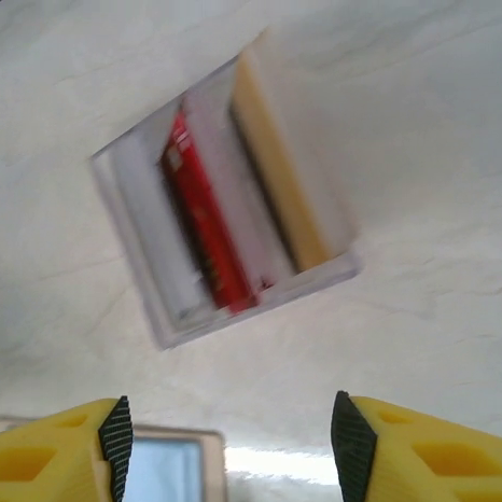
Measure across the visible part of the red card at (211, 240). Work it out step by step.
Actual span ≈ 8.9 cm
Endpoints: (170, 132), (239, 312)
Apparent span = √((239 − 170)² + (312 − 132)²) = 193 px
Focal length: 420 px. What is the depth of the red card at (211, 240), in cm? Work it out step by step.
Depth = focal length × actual span ÷ apparent span = 420 × 8.9 ÷ 193 = 19.4 cm
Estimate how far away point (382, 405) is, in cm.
8.3
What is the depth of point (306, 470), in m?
0.228
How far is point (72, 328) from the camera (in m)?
0.267
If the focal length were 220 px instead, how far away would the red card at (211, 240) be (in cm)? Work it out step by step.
Depth = focal length × actual span ÷ apparent span = 220 × 8.9 ÷ 193 = 10.1 cm
